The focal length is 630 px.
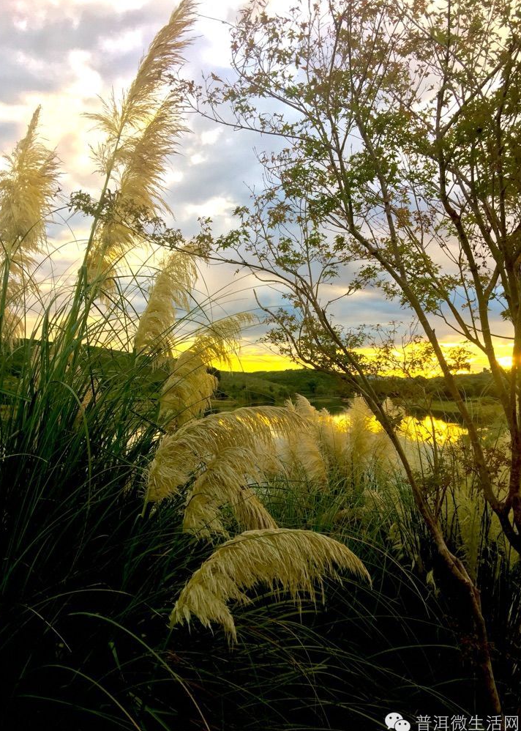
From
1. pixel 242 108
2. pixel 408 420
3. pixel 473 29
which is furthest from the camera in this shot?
pixel 408 420

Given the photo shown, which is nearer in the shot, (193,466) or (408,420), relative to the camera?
(193,466)

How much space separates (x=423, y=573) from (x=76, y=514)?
108 inches

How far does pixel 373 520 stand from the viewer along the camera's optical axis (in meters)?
5.26

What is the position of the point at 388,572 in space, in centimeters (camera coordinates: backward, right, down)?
(-420, 86, 138)

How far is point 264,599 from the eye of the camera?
3750mm

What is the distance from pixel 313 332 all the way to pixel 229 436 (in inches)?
66.9

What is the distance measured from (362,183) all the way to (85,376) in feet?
6.84

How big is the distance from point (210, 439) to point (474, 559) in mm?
2183

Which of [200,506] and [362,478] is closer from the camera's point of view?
[200,506]

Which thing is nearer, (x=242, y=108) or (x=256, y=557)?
(x=256, y=557)

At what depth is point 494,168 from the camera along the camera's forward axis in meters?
3.45

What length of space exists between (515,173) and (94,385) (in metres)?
2.63

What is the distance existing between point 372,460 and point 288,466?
0.88 meters

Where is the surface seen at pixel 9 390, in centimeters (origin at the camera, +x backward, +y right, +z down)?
(-333, -133, 13)

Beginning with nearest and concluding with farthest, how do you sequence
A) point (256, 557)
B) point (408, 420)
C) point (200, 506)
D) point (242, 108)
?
point (256, 557) < point (200, 506) < point (242, 108) < point (408, 420)

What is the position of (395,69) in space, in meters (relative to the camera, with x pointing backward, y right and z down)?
(-4.17, 0.89, -1.96)

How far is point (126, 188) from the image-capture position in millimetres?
5717

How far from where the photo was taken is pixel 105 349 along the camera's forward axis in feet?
13.6

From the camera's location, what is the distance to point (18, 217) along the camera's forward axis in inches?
242

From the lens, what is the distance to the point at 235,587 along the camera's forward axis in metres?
2.29

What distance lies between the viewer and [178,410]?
4.50 metres

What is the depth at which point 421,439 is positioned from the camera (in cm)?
532
